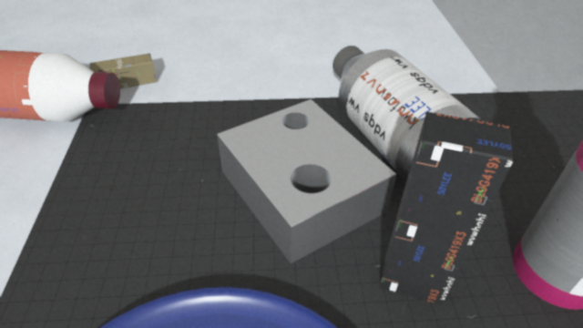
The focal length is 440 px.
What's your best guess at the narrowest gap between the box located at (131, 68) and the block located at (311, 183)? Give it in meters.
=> 0.145
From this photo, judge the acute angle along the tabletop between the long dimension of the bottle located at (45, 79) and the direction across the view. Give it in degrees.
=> 5
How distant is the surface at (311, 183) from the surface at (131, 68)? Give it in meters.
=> 0.219
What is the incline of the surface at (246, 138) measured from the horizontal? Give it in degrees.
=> 0
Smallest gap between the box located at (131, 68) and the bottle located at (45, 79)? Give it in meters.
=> 0.009
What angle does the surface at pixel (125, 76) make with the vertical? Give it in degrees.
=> 0
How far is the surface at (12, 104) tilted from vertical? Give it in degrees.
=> 2
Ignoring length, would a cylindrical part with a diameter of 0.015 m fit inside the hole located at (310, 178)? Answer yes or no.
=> yes
